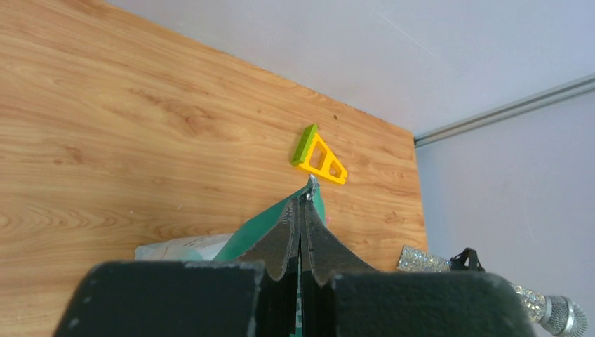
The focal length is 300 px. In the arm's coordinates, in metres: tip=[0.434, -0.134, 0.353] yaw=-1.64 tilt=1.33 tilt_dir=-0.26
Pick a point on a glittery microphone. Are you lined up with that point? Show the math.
Glittery microphone: pixel (552, 310)
Going straight down, the gripper lands at: (147, 256)
Gap right in the image ≈ 0.418 m
Gap up in the image ≈ -0.061 m
Image right, in the arm's axes = (cos(yaw), sin(yaw)) = (cos(-1.64), sin(-1.64)) = (-0.069, -0.998)
Image up, in the arm's axes = (-sin(yaw), cos(yaw)) = (0.998, -0.069)
Move = gap right × image right + gap up × image up = 0.418 × (-0.069, -0.998) + (-0.061) × (0.998, -0.069) = (-0.090, -0.413) m
Goal = tip + move = (0.434, -0.134) + (-0.090, -0.413) = (0.344, -0.547) m
Length of the move = √((-0.090)² + (-0.413)²) = 0.423 m
Lined up (within 0.02 m)? 0.423 ≥ 0.02, so no
